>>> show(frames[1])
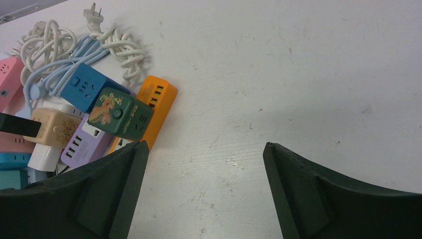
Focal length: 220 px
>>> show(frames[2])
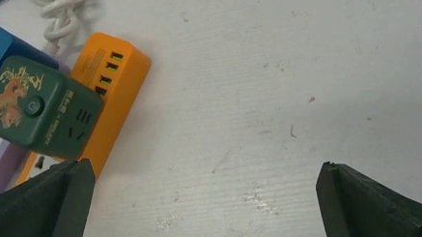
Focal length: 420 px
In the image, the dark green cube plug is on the left.
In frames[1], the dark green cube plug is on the left.
